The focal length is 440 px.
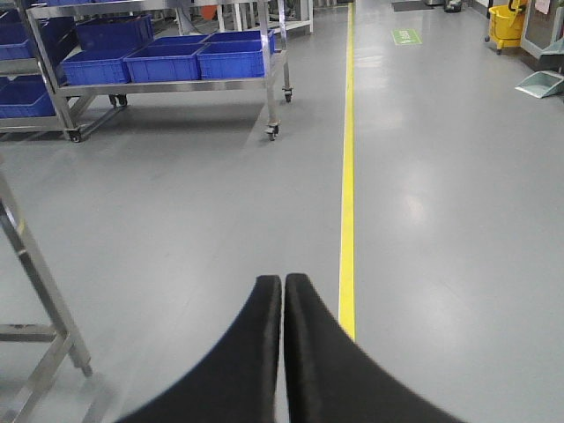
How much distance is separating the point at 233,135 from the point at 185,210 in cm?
91.8

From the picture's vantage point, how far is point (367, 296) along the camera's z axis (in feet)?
5.08

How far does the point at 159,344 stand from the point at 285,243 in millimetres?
653

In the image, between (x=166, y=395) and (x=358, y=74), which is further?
(x=358, y=74)

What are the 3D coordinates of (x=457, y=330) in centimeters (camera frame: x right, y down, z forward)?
(55.6, 41.8, 139.4)

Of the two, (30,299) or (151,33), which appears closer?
(30,299)

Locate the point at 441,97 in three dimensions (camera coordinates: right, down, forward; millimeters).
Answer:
(1165, -739, 3201)

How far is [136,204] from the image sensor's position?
7.336ft

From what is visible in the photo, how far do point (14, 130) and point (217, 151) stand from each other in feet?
5.17

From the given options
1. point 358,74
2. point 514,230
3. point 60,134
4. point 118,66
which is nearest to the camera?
point 514,230

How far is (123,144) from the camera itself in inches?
115.52

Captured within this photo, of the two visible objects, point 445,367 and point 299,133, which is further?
point 299,133

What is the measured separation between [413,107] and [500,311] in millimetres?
1946

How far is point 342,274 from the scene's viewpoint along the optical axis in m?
1.66

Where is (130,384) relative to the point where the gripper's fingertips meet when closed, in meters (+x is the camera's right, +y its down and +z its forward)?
(-0.455, 0.530, 1.200)

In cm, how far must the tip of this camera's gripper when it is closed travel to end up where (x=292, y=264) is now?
162.8

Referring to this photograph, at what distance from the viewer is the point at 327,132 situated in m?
2.81

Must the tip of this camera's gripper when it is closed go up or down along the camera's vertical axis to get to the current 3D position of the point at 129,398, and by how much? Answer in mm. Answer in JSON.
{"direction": "down", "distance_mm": 554}

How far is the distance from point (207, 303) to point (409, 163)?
1.37 metres

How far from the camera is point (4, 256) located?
195.2cm

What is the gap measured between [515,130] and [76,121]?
290.7 cm

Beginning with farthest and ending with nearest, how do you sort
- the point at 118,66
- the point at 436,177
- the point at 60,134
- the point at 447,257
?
the point at 60,134
the point at 118,66
the point at 436,177
the point at 447,257

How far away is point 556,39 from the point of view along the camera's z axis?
3.11 m

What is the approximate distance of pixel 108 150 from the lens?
288.2 centimetres

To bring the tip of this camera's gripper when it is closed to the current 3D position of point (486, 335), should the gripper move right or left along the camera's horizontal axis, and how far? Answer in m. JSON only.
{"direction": "right", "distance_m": 0.636}

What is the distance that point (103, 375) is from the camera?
1.36 meters

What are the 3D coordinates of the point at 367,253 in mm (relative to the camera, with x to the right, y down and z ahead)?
(343, 221, 1750)
